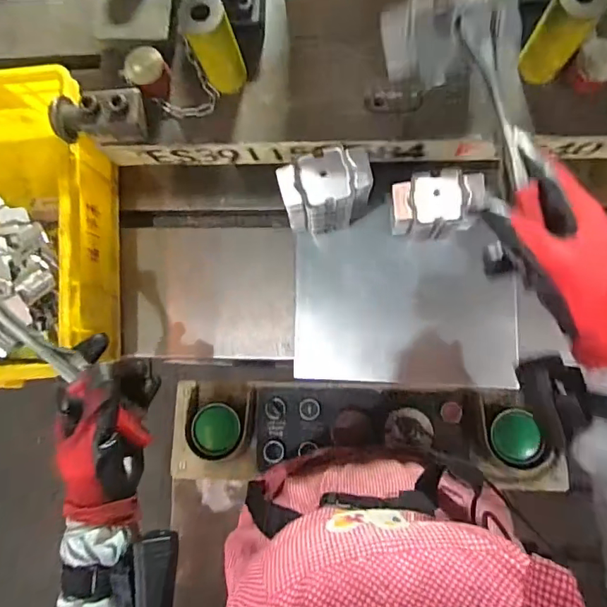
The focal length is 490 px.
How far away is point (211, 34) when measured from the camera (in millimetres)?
425

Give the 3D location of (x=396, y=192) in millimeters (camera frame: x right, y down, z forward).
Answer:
(98, -118, 516)

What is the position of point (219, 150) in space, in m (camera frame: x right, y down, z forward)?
(-0.088, -0.161, 0.515)

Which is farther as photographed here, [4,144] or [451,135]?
[4,144]

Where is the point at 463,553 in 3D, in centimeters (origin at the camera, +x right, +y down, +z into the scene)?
(9.5, 14.9, 29.1)

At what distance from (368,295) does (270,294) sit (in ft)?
0.406

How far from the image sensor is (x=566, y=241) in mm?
320

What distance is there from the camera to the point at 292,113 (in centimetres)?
50.2

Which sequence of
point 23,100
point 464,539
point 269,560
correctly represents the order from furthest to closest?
point 23,100
point 269,560
point 464,539

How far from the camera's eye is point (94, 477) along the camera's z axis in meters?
0.399

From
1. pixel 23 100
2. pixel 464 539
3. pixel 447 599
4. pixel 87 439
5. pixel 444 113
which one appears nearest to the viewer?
pixel 447 599

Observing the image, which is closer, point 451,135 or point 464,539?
point 464,539

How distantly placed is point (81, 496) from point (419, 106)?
46.8 centimetres

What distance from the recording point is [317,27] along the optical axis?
489 millimetres

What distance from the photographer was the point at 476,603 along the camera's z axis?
0.262 m

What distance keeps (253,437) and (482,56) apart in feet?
1.885

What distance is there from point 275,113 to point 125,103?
14.7cm

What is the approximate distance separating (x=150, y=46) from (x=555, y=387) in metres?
0.486

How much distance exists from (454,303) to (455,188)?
5.91 inches

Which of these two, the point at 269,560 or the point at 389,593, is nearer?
the point at 389,593

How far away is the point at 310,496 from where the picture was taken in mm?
504

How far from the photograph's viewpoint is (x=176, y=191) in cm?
64.2

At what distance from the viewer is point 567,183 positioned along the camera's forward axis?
0.333 metres
